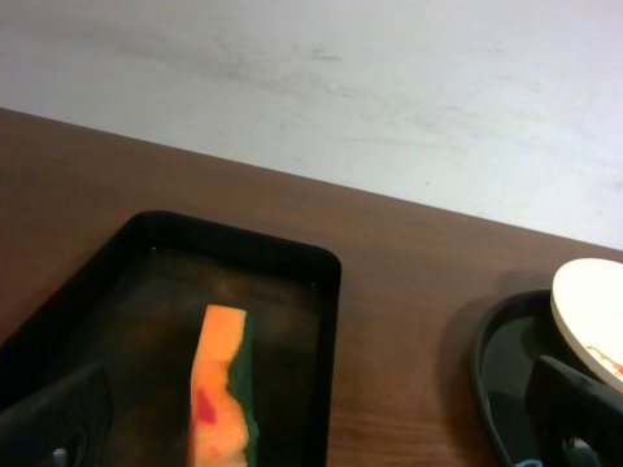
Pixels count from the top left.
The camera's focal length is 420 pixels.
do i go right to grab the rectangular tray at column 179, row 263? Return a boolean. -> false
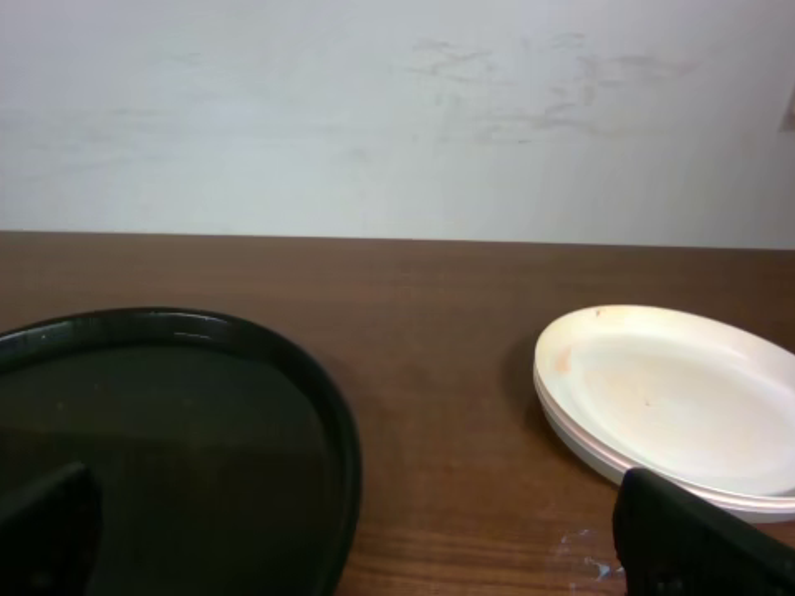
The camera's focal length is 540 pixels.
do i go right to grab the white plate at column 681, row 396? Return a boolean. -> true
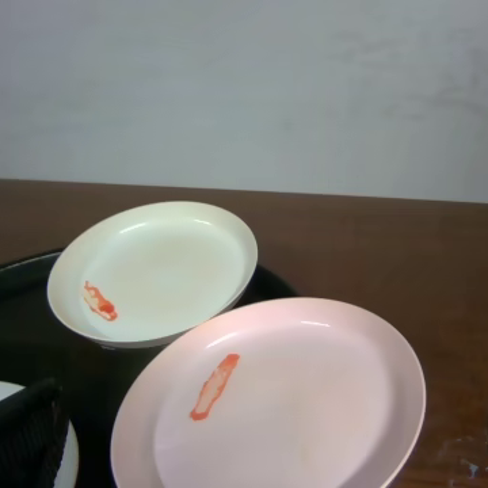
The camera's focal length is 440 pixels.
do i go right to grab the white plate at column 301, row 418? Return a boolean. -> true
